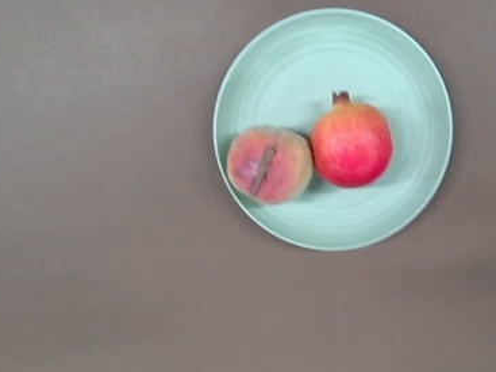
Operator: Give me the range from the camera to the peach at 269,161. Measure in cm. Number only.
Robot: 44.0
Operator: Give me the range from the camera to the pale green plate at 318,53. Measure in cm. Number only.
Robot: 49.5
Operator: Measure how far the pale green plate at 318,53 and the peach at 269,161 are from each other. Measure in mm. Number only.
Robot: 130
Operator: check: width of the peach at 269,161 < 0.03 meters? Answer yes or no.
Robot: no
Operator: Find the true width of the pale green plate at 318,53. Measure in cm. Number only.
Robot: 22.6
